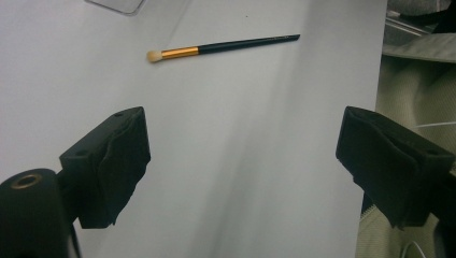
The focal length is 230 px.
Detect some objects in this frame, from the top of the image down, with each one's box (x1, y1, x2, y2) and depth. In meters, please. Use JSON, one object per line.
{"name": "beige fabric bag", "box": [356, 33, 456, 258], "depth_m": 0.291}
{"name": "makeup brush", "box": [147, 34, 300, 62], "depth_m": 0.216}

